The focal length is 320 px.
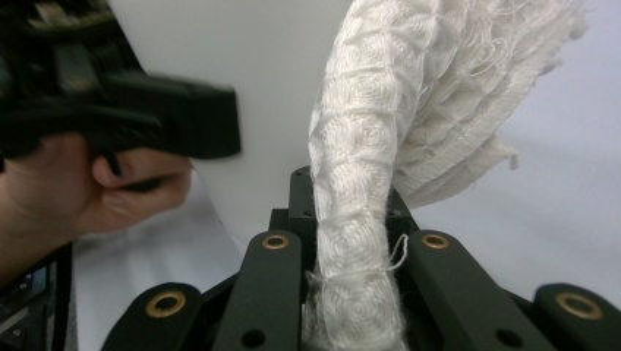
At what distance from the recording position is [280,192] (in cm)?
12.7

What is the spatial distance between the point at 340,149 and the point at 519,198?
15.3 cm

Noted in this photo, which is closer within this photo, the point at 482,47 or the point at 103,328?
the point at 482,47

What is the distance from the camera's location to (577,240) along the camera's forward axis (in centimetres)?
15.2

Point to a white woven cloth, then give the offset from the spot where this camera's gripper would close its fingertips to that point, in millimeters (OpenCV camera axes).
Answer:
[366,168], offset (4, -8, -41)

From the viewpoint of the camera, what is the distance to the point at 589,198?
6.48 inches

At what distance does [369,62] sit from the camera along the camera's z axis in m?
0.076

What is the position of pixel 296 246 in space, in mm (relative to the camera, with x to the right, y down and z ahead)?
(-3, 16, 72)

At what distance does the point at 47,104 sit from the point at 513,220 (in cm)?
20.7

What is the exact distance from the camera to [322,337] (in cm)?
6.7

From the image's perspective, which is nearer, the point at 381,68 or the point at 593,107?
the point at 381,68

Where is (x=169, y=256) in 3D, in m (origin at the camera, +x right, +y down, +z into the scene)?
(-0.102, 0.059, 0.230)

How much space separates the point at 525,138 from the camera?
0.205m

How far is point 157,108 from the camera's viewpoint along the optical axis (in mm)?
90

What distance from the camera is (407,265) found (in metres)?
0.073

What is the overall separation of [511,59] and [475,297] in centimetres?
7.0

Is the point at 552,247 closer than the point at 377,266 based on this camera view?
No

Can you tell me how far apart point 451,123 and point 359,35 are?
0.133ft
